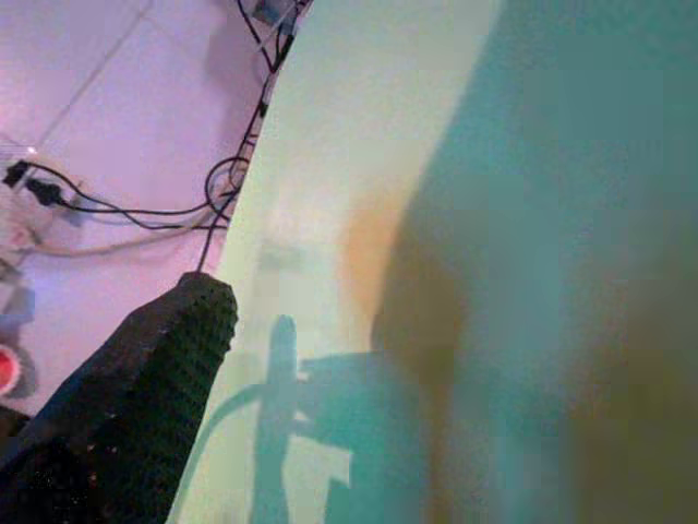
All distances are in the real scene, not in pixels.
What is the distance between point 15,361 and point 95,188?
0.268 meters

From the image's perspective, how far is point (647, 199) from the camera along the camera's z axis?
9.6 cm

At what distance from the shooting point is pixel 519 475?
0.333 feet

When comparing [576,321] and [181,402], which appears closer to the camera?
[181,402]

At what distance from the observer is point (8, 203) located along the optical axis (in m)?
0.601

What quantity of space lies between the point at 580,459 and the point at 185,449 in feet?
0.274

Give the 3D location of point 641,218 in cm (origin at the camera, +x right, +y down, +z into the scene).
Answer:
(6.7, -1.0, 9.6)

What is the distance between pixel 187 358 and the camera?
0.078m

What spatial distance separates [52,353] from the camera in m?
0.646

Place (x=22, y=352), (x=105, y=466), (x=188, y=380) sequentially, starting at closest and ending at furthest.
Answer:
1. (x=105, y=466)
2. (x=188, y=380)
3. (x=22, y=352)

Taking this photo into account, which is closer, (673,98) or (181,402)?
(181,402)

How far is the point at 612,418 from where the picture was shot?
0.092 m

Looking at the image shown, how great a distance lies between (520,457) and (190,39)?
79.3cm

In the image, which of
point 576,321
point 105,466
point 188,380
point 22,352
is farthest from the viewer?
point 22,352

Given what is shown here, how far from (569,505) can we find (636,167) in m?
0.078

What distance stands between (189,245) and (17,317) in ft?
0.840

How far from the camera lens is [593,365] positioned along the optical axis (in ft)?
0.316

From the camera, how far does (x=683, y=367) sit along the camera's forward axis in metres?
0.085

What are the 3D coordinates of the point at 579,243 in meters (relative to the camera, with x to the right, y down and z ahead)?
(0.056, -0.004, 0.103)

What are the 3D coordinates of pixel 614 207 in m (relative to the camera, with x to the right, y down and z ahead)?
(0.063, -0.013, 0.101)

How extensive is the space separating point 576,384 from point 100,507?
9.5 cm

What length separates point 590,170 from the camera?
0.348 feet
